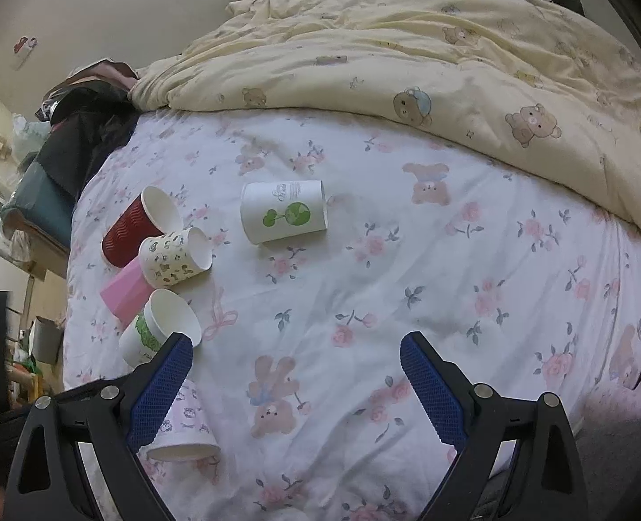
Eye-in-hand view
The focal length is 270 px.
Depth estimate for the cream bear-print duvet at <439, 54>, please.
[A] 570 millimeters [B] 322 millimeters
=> [B]
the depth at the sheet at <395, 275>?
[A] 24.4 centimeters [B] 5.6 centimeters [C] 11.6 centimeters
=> [A]
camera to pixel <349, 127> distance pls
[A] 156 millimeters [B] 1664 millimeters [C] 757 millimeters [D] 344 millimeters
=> [D]
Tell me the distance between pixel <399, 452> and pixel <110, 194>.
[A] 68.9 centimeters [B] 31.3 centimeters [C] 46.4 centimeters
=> [A]
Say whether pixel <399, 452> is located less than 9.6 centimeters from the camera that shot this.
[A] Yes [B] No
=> [B]
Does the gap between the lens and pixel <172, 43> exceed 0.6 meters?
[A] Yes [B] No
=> [A]
